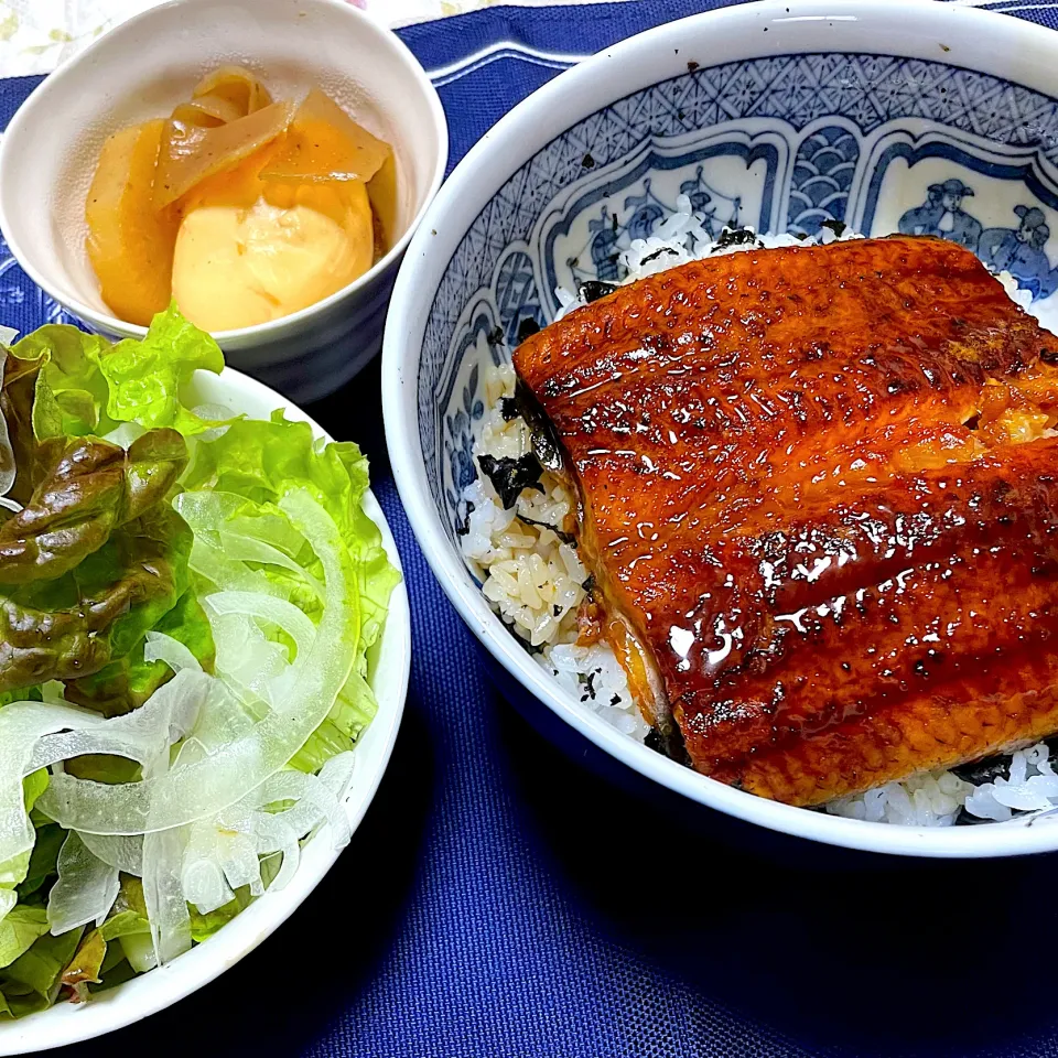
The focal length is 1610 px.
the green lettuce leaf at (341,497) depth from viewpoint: 32.6 cm
